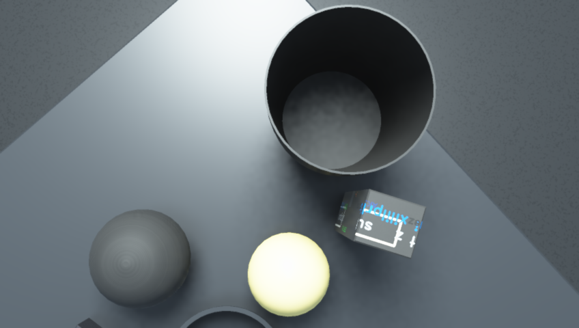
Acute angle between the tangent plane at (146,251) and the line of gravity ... 67 deg
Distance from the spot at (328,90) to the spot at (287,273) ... 14.3cm
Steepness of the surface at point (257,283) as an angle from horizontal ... 49 deg
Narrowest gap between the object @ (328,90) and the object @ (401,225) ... 0.9cm
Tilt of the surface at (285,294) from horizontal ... 21 deg
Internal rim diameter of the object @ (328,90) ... 9.2cm
